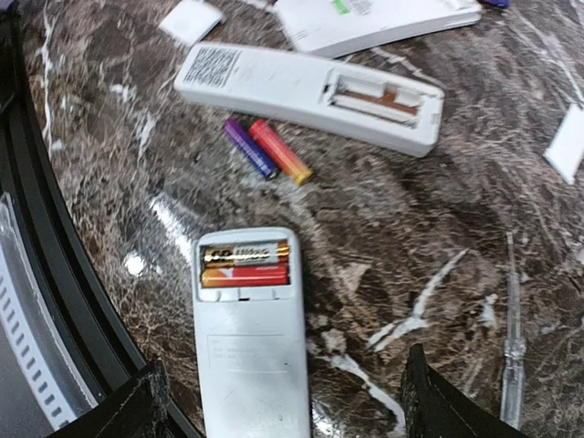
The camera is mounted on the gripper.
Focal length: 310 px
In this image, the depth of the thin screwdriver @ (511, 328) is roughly 0.132 meters.
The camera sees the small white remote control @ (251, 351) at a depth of 0.136 meters.
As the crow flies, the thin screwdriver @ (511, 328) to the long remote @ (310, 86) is 0.170 meters.
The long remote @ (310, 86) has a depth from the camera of 0.150 meters.
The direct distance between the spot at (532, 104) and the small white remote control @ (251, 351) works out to 0.224 meters.
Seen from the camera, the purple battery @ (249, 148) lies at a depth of 0.162 meters.
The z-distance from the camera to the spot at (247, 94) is 0.155 meters.
